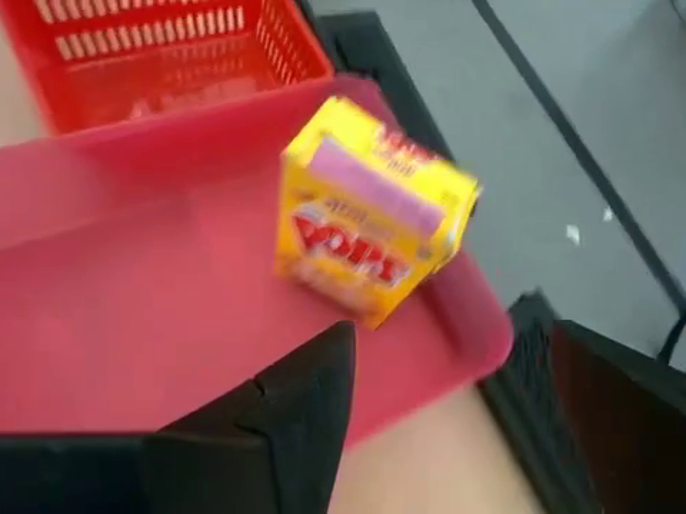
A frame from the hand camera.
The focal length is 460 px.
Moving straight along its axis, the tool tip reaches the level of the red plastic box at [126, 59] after 22.9 cm.
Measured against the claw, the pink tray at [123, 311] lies left.
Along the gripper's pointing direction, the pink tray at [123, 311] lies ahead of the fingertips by 12.6 cm.
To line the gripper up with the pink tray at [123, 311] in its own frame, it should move 16.4 cm to the left and 5.9 cm down.
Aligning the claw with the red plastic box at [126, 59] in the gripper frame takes 19.4 cm to the left and 7.2 cm up.
